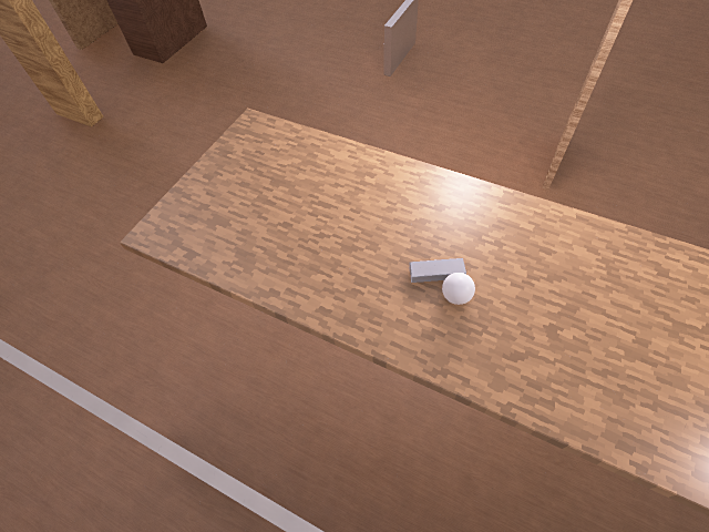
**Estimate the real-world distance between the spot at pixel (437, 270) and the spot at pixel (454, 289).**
8.0 centimetres

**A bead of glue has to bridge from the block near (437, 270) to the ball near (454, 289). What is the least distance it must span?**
1.0 centimetres

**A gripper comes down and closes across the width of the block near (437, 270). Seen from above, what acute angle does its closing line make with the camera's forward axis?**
3 deg

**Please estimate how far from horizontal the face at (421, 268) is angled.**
0 deg

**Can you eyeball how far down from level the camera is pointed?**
56 deg

